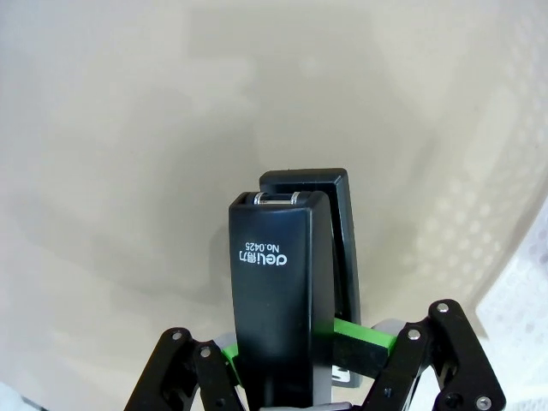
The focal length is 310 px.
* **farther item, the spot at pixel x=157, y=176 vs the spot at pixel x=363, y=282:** The spot at pixel x=363, y=282.
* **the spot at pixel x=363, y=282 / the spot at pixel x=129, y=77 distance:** 6.2 in.
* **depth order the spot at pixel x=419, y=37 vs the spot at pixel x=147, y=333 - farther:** The spot at pixel x=147, y=333.
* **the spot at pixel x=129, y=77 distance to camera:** 4.6 in.
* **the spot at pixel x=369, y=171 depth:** 5.5 in.
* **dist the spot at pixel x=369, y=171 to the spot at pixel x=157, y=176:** 3.9 in.
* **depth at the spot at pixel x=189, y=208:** 5.6 in.
